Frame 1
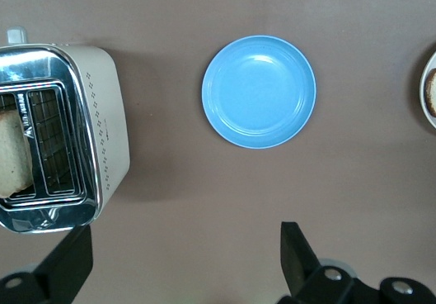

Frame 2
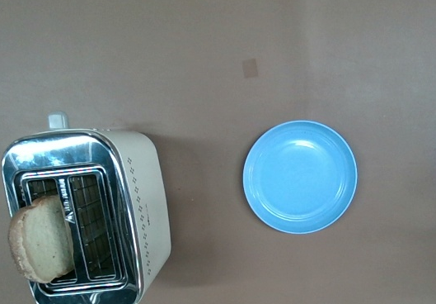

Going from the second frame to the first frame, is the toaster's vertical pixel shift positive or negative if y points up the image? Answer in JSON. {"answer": "positive"}
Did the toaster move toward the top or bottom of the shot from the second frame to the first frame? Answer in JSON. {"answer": "top"}
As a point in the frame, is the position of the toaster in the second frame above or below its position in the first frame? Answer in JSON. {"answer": "below"}
